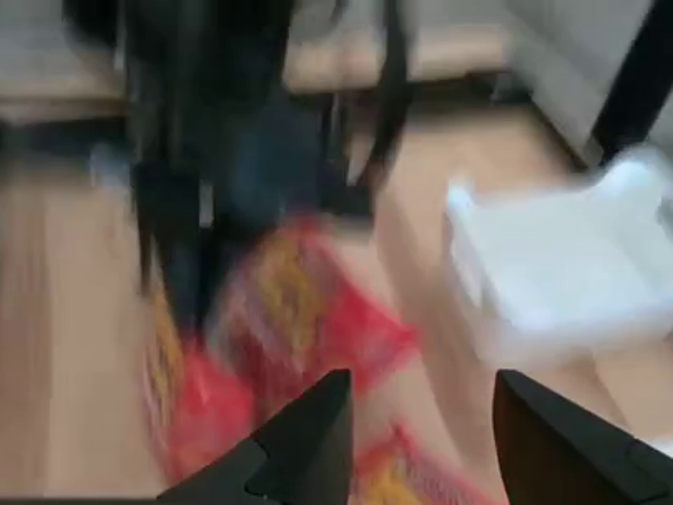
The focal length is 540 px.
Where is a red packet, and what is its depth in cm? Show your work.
Pixel: (296, 326)
Edge pixels: (248, 382), (353, 282)
Apparent size = √((353 − 248)² + (382 − 282)²) = 145 px
Actual size ≈ 9.6 cm
Depth = focal length × actual size ÷ apparent size = 540 × 9.6 ÷ 145 = 35.8 cm
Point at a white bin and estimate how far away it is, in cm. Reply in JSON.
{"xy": [592, 259], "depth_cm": 47.6}
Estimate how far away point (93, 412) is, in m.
0.36
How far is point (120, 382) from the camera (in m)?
0.37
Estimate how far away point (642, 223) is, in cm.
47.8
